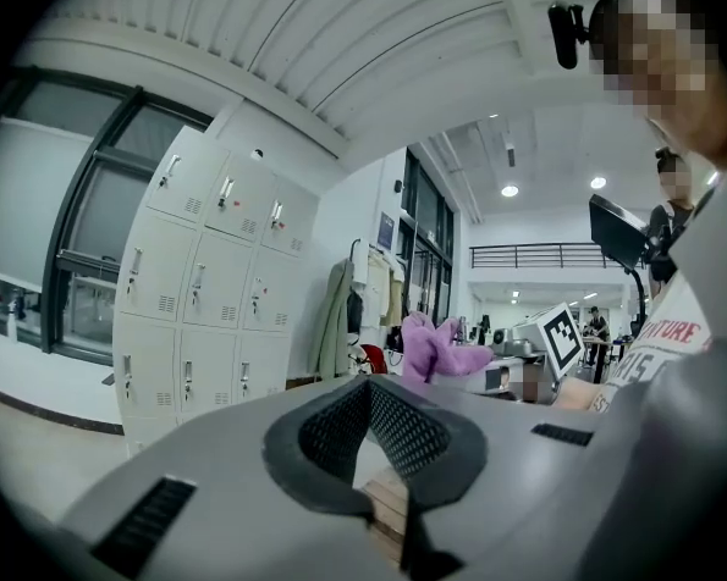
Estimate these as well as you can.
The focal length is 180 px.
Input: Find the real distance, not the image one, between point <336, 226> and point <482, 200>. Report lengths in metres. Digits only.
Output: 5.94
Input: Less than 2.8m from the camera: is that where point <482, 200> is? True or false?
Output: false
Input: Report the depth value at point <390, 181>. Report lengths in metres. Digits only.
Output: 2.54
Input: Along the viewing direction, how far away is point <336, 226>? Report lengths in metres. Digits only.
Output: 1.90
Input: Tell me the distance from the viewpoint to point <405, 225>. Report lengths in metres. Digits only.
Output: 3.43
